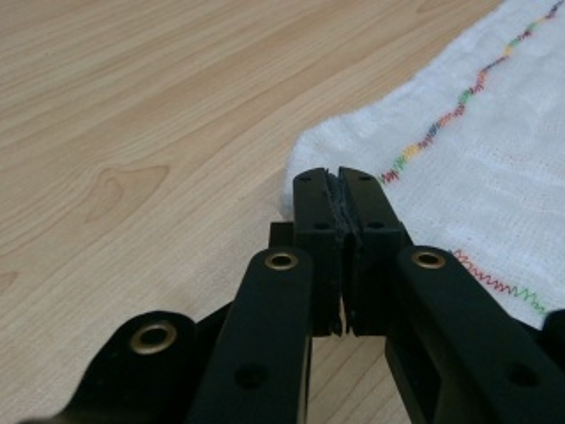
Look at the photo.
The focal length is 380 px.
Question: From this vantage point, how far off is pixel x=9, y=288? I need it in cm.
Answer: about 13.9 centimeters

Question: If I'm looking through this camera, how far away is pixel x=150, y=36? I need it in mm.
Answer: about 214 millimeters

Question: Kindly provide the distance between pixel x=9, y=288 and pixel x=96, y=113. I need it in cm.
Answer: about 8.5 centimeters

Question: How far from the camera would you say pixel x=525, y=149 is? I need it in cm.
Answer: about 16.4 centimeters

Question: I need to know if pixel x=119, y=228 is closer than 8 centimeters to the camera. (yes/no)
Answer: no

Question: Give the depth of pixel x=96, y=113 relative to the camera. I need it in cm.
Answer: about 18.3 centimeters

